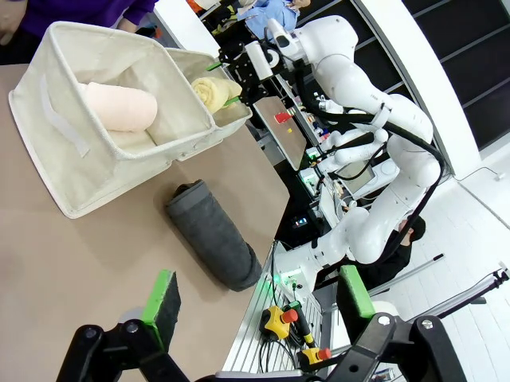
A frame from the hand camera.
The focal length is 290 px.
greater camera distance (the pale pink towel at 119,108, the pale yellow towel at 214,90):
The pale yellow towel
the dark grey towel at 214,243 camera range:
18.7 inches
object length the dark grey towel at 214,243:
8.8 inches
